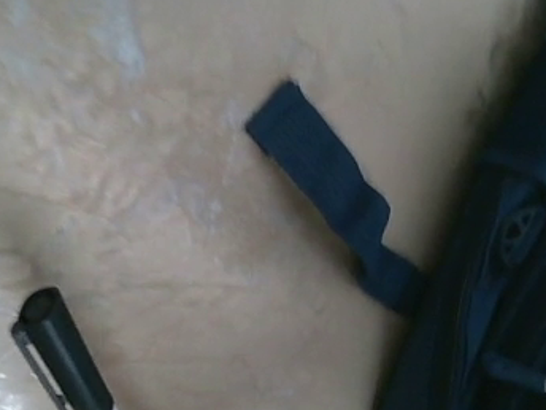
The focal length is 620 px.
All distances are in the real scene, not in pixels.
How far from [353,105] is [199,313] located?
0.334 ft

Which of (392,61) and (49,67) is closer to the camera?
(49,67)

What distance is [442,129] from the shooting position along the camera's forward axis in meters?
0.30

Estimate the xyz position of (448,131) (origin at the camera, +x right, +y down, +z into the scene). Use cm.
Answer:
(8.2, -3.4, 30.2)

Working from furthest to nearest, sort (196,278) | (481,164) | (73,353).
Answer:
1. (481,164)
2. (196,278)
3. (73,353)

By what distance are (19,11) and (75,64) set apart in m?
0.02

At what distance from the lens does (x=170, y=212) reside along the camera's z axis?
0.21m

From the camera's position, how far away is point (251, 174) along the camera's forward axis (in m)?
0.23

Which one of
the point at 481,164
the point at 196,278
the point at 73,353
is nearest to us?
the point at 73,353

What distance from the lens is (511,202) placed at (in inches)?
11.27

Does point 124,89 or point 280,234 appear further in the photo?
point 280,234

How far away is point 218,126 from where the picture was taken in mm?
210

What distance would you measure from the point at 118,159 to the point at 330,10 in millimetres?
97

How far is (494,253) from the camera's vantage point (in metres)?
0.29

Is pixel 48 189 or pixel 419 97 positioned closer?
pixel 48 189

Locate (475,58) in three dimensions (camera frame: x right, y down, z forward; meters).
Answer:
(0.092, -0.067, 0.299)

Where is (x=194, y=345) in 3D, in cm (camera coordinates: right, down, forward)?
(-3.0, 5.4, 23.3)

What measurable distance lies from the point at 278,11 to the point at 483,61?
0.436 feet

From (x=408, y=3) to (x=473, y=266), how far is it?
0.12 m

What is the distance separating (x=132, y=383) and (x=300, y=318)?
0.08 metres

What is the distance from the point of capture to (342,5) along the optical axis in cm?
23.2

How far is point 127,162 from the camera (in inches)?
7.48

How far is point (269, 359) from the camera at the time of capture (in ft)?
0.87
